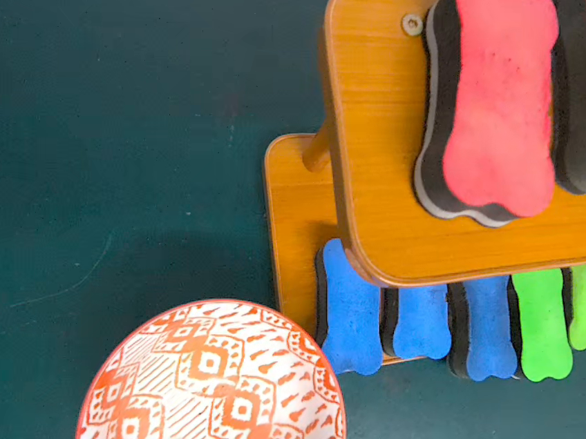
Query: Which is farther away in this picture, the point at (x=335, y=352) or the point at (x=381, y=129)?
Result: the point at (x=335, y=352)
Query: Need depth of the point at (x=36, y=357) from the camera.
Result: 24.4 cm
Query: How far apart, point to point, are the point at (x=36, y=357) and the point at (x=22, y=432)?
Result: 3.5 cm
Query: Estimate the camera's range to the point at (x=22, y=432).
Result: 23.6 cm
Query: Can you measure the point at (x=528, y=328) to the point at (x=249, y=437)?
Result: 17.5 cm
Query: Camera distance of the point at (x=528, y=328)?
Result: 26.6 cm
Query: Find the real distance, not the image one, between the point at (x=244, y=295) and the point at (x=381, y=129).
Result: 15.1 cm
